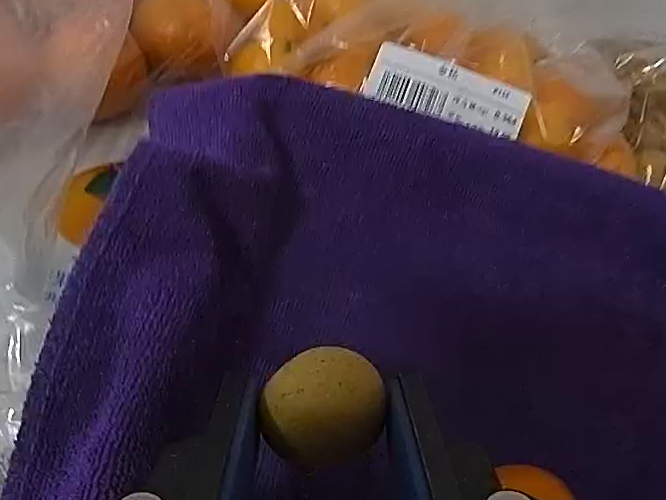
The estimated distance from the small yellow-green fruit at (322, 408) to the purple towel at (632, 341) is 5.1 in.
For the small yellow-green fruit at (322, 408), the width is 0.9 in.
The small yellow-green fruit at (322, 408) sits 4.3 in from the camera.
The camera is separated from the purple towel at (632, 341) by 7.3 in.
